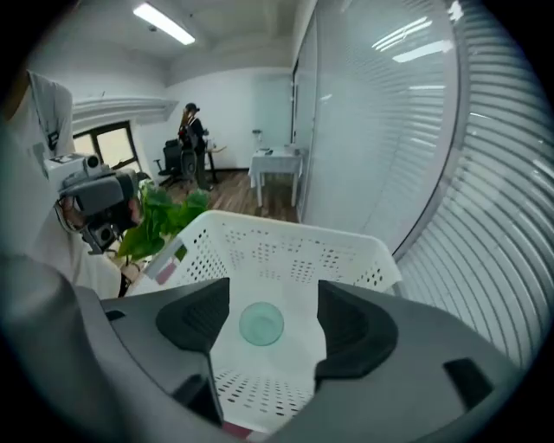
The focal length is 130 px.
**Question:** Camera distance of the surface at (222,202)? Use a full sentence.
**Answer:** The photo places the surface at (222,202) at a depth of 2.25 metres.

**Question:** Give me the range from the camera to the surface at (280,107). Use a full sentence.
**Answer:** The camera's distance to the surface at (280,107) comes out to 2.43 metres.

**Question:** Please determine how far apart the surface at (305,234) and the surface at (280,107) are. Reply in plain English.
**Answer:** Straight-line distance, the surface at (305,234) to the surface at (280,107): 3.36 metres.

